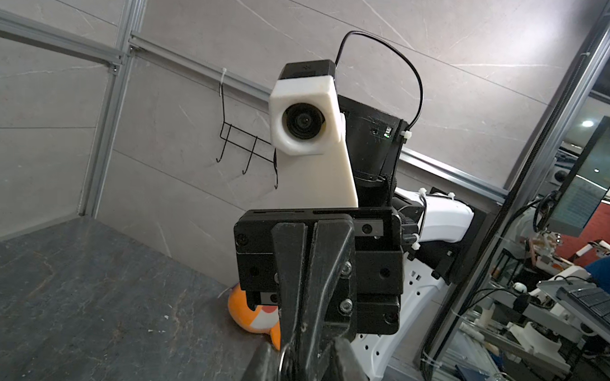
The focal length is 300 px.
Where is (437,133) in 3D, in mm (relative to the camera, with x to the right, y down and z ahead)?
(316, -128, 724)

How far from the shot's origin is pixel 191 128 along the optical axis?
81.8 centimetres

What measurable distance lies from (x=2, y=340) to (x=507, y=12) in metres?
1.095

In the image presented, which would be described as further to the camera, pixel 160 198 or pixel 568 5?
pixel 160 198

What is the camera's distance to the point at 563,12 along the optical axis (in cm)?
64.3

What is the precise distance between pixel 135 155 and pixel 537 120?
1023 millimetres

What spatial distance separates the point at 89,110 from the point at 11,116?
0.602ft

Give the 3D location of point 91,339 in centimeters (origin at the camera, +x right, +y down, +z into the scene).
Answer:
(-37.2, 24.1, 52.7)

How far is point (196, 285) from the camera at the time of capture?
76.2cm

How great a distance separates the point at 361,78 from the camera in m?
0.731

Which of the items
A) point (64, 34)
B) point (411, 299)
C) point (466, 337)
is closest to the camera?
point (411, 299)

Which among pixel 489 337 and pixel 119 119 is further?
pixel 489 337

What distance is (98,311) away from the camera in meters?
0.585

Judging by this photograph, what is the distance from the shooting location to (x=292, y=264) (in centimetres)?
14.4

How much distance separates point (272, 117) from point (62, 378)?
54.4 cm

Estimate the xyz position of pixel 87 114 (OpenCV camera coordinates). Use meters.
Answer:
(-0.559, -0.184, 0.775)

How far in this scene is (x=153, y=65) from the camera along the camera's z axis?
801 millimetres

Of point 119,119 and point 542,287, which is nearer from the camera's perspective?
point 542,287

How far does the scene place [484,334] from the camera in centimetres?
111.2

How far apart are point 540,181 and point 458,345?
1.915 feet

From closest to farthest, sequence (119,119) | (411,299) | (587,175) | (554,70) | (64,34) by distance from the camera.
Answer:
1. (411,299)
2. (587,175)
3. (64,34)
4. (554,70)
5. (119,119)

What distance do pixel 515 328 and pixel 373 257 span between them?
136.8 cm

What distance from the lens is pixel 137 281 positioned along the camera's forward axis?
0.694 meters
